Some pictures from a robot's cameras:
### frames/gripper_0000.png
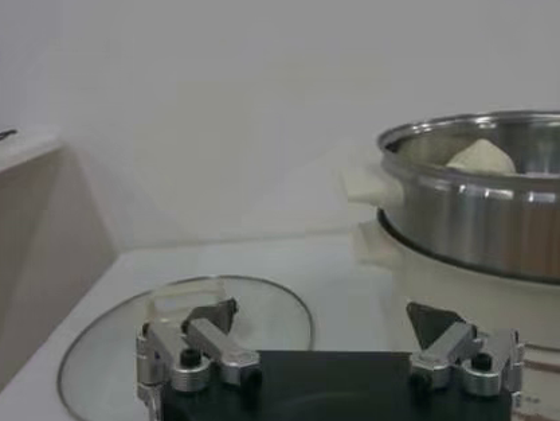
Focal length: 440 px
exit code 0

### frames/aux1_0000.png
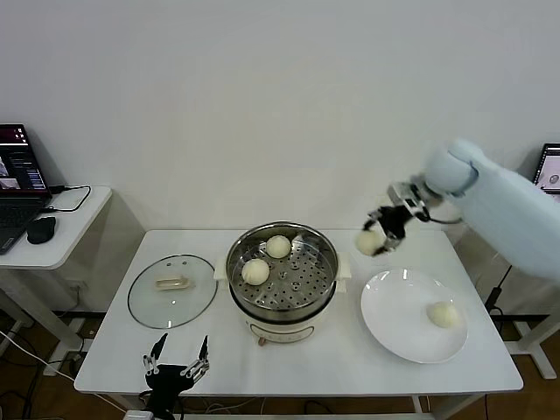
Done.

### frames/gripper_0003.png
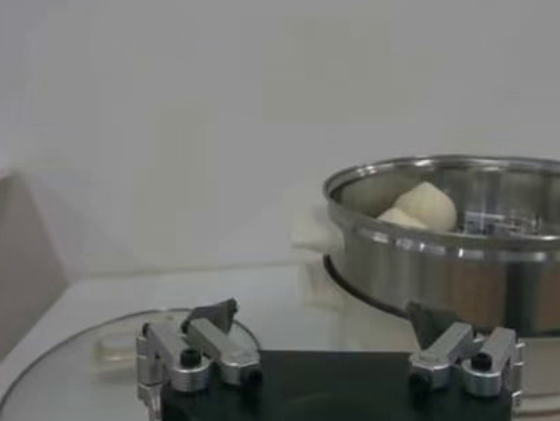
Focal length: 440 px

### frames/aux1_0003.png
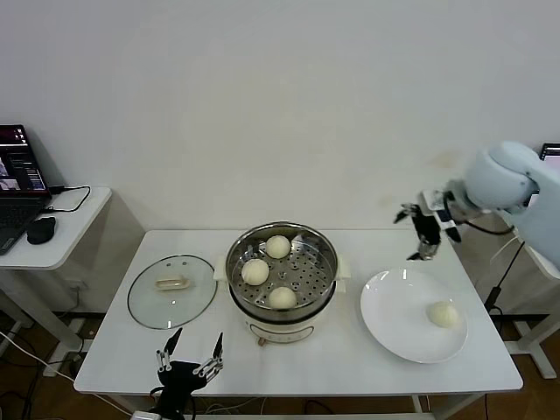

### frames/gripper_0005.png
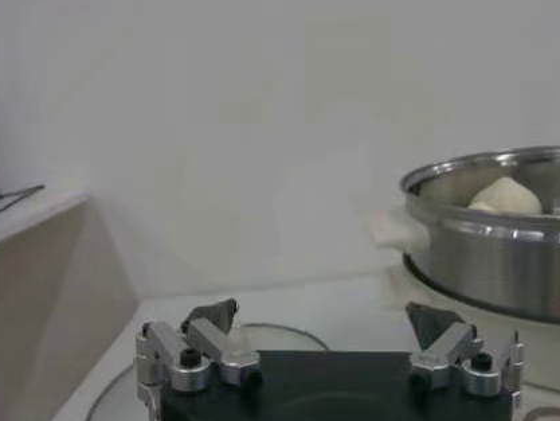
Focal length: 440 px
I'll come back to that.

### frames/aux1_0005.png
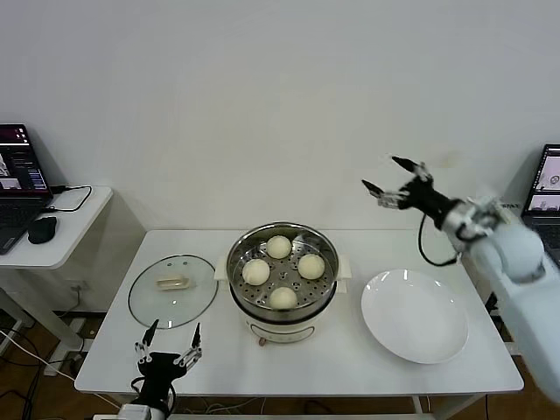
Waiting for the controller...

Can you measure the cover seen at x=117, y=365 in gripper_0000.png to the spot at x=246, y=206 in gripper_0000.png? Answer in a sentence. The segment joining the cover seen at x=117, y=365 in gripper_0000.png and the spot at x=246, y=206 in gripper_0000.png has a length of 34.5 cm.
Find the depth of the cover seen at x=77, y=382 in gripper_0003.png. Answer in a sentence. The cover seen at x=77, y=382 in gripper_0003.png has a depth from the camera of 52.0 cm.
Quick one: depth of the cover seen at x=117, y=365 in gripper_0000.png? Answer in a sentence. The cover seen at x=117, y=365 in gripper_0000.png is at a depth of 49.3 cm.
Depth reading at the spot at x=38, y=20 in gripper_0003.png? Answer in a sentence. The range from the camera to the spot at x=38, y=20 in gripper_0003.png is 66.6 cm.
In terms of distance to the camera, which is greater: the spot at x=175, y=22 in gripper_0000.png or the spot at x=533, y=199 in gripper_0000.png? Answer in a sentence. Seen from the camera, of the spot at x=175, y=22 in gripper_0000.png and the spot at x=533, y=199 in gripper_0000.png the further one is the spot at x=175, y=22 in gripper_0000.png.
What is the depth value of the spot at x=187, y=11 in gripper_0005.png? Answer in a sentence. The spot at x=187, y=11 in gripper_0005.png has a depth from the camera of 67.3 cm.
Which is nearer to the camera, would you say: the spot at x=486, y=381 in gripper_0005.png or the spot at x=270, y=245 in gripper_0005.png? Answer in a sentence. Out of the spot at x=486, y=381 in gripper_0005.png and the spot at x=270, y=245 in gripper_0005.png, closest to the camera is the spot at x=486, y=381 in gripper_0005.png.
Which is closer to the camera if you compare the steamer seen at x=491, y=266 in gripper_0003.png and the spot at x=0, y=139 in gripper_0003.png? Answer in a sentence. Of the two, the steamer seen at x=491, y=266 in gripper_0003.png and the spot at x=0, y=139 in gripper_0003.png, the one nearest the camera is the steamer seen at x=491, y=266 in gripper_0003.png.
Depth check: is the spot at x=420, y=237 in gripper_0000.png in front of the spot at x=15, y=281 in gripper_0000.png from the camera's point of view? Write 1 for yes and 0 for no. 1
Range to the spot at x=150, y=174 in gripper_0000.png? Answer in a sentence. The distance from the camera to the spot at x=150, y=174 in gripper_0000.png comes out to 75.7 cm.
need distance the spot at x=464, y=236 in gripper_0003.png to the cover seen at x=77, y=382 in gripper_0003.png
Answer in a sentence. As the crow flies, the spot at x=464, y=236 in gripper_0003.png to the cover seen at x=77, y=382 in gripper_0003.png is 45.8 cm.
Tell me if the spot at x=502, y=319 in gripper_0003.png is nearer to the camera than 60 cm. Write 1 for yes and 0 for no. 1
